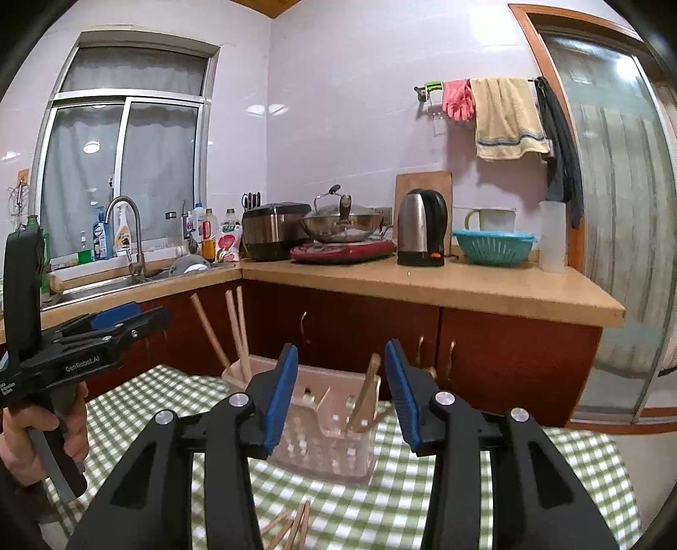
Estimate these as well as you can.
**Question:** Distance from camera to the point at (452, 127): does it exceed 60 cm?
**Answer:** Yes

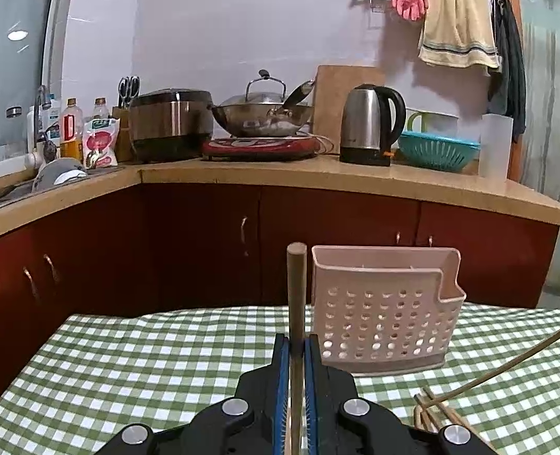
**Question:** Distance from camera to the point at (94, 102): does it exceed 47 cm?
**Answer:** Yes

